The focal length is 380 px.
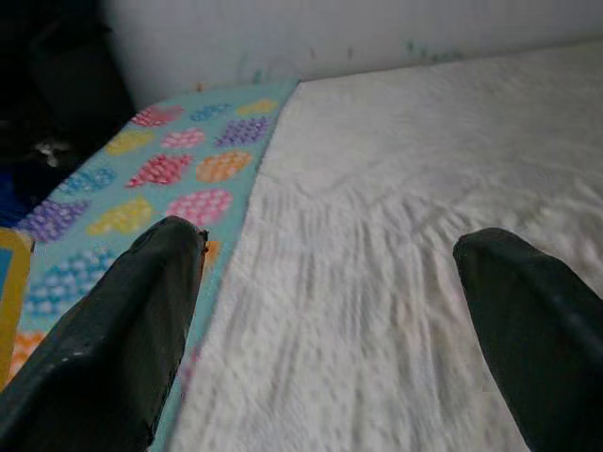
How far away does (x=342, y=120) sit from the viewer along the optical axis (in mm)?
924

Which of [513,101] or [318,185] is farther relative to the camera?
[513,101]

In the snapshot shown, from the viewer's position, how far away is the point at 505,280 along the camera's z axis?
0.080m

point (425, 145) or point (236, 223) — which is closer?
point (236, 223)

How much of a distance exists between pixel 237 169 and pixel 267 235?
0.253 meters

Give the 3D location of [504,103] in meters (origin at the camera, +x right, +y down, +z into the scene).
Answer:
(0.452, -0.270, 0.854)

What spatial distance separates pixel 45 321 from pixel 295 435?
39.1cm

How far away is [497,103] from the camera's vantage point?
860mm

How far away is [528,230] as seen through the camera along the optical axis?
510 millimetres

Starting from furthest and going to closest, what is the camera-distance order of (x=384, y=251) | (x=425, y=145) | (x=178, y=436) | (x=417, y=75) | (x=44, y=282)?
(x=417, y=75) → (x=425, y=145) → (x=44, y=282) → (x=384, y=251) → (x=178, y=436)

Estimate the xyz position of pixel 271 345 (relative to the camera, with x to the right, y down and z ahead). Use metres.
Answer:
(-0.033, 0.134, 0.428)

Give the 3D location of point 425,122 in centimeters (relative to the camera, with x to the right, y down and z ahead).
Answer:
(27.0, -22.1, 83.7)

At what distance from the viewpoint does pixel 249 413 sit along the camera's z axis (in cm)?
36.8

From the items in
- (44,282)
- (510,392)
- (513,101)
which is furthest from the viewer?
(513,101)

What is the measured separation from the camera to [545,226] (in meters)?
0.511

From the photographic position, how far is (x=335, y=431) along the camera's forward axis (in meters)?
0.341

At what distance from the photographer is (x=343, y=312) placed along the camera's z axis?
44.9cm

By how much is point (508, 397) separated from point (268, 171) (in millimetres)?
716

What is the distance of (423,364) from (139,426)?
1.181 feet

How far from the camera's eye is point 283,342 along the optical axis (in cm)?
42.9

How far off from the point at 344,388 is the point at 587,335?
34.2 centimetres

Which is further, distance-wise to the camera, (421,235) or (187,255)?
(421,235)

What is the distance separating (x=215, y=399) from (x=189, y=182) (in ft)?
1.651
